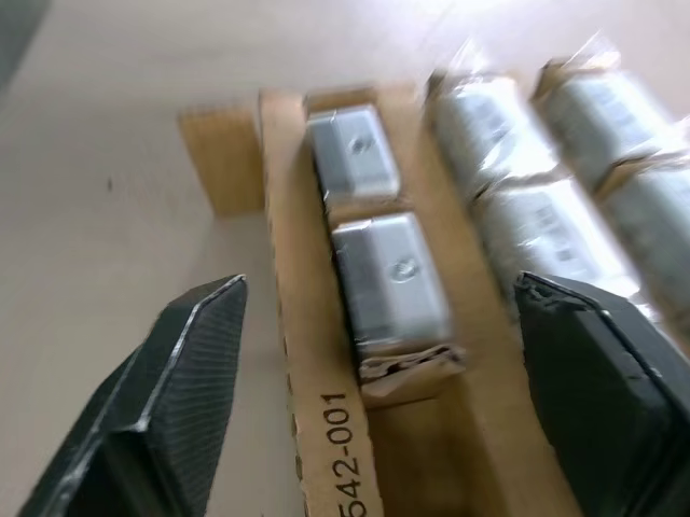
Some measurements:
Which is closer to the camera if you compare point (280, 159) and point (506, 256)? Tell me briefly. Point (506, 256) is nearer the lens.
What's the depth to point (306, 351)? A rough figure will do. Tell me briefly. It's 11 centimetres away.
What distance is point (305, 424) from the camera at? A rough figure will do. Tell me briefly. I'd say 10 centimetres.
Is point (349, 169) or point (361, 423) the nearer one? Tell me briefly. The nearer one is point (361, 423).
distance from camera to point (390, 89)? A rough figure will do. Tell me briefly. Roughly 17 centimetres.
